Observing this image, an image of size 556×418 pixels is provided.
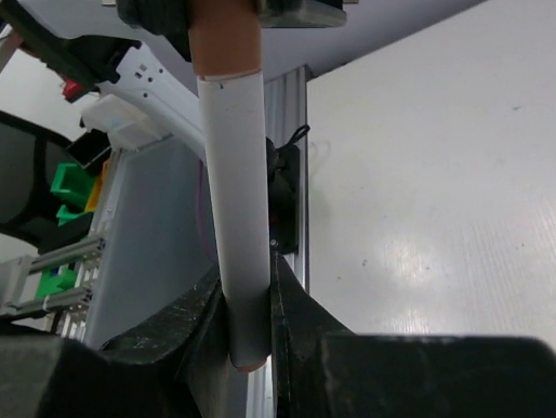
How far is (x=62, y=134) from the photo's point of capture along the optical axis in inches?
63.41

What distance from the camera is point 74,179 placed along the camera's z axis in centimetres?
146.8

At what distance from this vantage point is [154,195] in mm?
926

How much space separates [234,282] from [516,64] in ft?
2.053

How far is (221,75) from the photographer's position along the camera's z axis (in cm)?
7.7

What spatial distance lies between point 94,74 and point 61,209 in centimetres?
100.2

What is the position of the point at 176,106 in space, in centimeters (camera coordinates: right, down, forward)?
(-12.1, -12.2, 50.5)

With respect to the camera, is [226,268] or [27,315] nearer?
[226,268]

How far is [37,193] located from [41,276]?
1.604 ft

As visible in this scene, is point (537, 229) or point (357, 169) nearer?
point (537, 229)

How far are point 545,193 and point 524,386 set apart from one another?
0.541 meters

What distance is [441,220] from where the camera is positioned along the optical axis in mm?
544

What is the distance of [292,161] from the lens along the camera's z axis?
0.725 m

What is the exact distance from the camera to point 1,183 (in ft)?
4.446

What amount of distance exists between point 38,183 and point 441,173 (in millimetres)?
1359

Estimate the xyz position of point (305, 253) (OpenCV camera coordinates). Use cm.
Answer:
(4.1, 6.7, 63.6)

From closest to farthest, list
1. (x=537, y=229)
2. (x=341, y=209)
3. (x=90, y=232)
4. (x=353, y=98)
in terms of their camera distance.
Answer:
1. (x=537, y=229)
2. (x=341, y=209)
3. (x=353, y=98)
4. (x=90, y=232)

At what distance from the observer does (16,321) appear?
39.77 inches

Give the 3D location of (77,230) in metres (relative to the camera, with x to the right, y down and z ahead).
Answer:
(-0.556, 0.058, 1.159)

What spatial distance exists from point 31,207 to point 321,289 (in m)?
1.199

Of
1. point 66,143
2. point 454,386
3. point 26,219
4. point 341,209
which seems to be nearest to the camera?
point 454,386

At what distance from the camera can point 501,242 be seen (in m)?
0.493

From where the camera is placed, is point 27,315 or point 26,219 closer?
point 27,315
